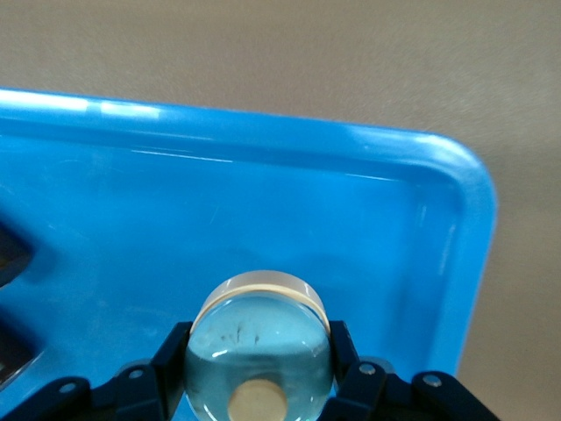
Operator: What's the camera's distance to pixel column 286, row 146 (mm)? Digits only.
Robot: 144
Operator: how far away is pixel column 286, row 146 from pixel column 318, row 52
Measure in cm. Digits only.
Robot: 5.7
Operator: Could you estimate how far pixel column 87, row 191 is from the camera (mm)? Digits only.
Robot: 186
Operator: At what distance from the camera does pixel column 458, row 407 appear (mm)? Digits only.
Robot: 92
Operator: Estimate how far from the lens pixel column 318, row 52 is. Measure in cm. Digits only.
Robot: 16.5
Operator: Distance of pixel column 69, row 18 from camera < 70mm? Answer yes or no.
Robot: no
